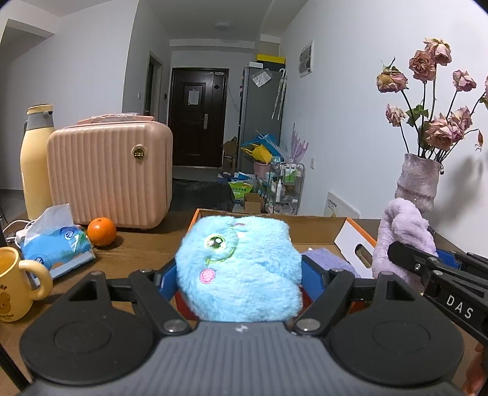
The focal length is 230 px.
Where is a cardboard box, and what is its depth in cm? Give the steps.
Location: (253, 201)
Edges: (243, 203), (263, 203)
Span in pixels = 263 - 243 = 20 px
Physical span ≈ 19.3 cm
Distance = focal length × physical span / span in pixels = 230 × 19.3 / 20 = 221.9 cm
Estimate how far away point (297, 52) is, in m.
2.208
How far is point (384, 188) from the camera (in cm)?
96.8
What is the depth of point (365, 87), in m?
1.070
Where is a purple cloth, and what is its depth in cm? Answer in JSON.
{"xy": [328, 260], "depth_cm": 36.0}
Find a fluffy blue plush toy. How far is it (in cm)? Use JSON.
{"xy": [239, 268], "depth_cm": 12.0}
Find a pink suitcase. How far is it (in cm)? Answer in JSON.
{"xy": [109, 165], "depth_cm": 40.8}
